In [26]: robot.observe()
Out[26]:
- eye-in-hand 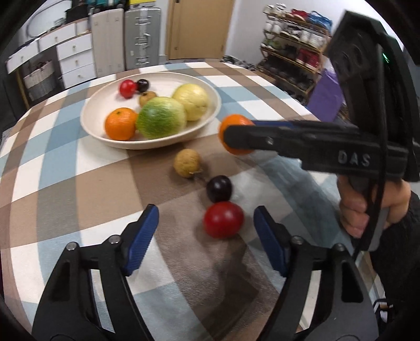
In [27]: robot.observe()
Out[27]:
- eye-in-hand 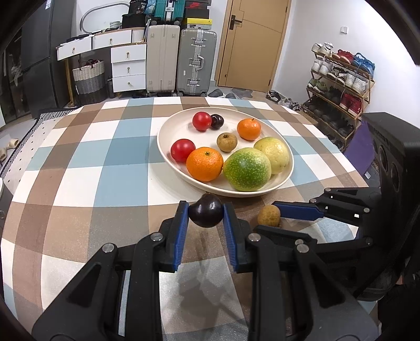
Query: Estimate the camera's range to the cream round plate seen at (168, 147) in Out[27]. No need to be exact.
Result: I'd say 27cm.
